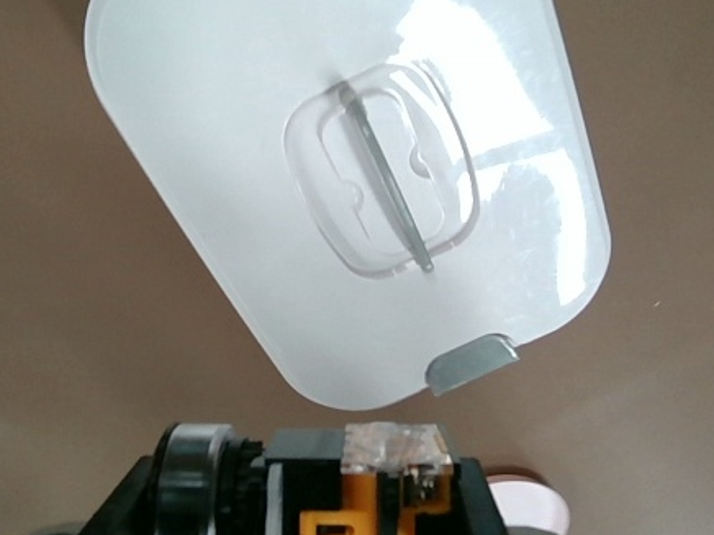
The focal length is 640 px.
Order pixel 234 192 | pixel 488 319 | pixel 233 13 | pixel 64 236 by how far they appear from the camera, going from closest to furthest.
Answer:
pixel 233 13 → pixel 234 192 → pixel 488 319 → pixel 64 236

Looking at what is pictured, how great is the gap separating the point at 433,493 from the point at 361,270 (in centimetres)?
27.2

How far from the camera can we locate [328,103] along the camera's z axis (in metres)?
0.342

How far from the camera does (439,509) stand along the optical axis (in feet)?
0.424

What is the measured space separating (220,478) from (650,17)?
1.673ft

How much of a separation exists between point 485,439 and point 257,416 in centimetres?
25.1

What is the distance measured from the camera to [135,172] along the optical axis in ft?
1.635

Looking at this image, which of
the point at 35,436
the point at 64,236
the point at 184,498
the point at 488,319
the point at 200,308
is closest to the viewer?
the point at 184,498

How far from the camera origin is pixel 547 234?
1.338 ft

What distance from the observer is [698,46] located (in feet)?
1.699

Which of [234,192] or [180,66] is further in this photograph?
[234,192]

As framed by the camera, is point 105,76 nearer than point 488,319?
Yes

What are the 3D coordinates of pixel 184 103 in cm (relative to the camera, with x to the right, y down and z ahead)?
(-9.0, -8.5, 32.8)

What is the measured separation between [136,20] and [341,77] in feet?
0.346

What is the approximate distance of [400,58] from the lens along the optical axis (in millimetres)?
336

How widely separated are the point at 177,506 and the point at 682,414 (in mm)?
733

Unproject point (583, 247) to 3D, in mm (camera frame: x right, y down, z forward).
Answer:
(149, -13, 419)

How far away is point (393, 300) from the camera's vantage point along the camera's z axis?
0.410m

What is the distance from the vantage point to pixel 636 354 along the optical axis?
67.1cm

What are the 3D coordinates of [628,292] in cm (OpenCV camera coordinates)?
(26.7, 2.4, 62.9)

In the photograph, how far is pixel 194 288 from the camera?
55.3 centimetres

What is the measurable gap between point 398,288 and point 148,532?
0.283 metres

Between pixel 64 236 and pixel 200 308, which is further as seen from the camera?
pixel 200 308
